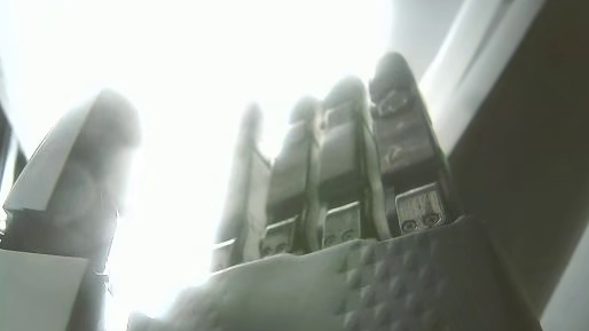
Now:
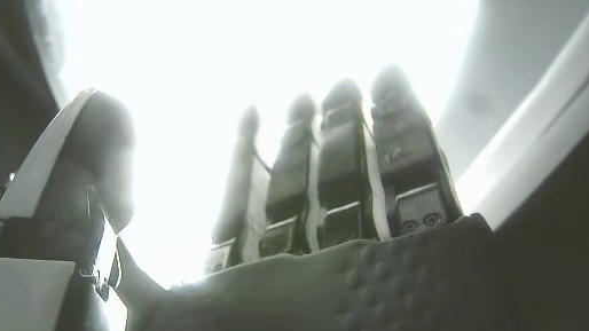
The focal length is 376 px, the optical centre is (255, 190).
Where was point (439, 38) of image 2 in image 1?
[359, 28]
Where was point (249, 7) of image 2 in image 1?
[189, 10]
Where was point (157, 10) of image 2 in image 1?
[103, 19]
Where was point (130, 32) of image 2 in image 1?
[78, 42]
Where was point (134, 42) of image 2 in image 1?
[83, 51]
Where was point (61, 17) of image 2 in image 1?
[9, 31]
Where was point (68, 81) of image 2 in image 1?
[18, 95]
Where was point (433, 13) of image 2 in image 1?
[351, 6]
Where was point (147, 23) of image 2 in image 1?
[94, 32]
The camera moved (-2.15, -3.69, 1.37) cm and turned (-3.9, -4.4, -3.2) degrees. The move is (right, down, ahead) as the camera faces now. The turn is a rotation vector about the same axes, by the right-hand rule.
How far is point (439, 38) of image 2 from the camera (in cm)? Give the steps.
In image 1: (359, 28)
Lens distortion: small
With the camera's turn undone = (359, 28) rotated by (3.9, 4.4, 3.2) degrees = (405, -1)
Disparity in y = -1 − 38 = -39 px
Pixels from centre = -1 − 190 = -191 px
Depth = (focal length × move down − pixels from centre × move ahead) ÷ disparity = (376 × (-3.69) − (-191) × 1.37) ÷ (-39) = (-1387.44 − (-261.67)) ÷ (-39) = -1125.77 ÷ (-39) = 28.9 cm
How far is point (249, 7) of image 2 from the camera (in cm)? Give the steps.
In image 1: (189, 10)
Lens distortion: small
With the camera's turn undone = (189, 10) rotated by (3.9, 4.4, 3.2) degrees = (228, -23)
Disparity in y = -23 − 7 = -30 px
Pixels from centre = -23 − 190 = -213 px
Depth = (focal length × move down − pixels from centre × move ahead) ÷ disparity = (376 × (-3.69) − (-213) × 1.37) ÷ (-30) = (-1387.44 − (-291.81)) ÷ (-30) = -1095.63 ÷ (-30) = 36.5 cm
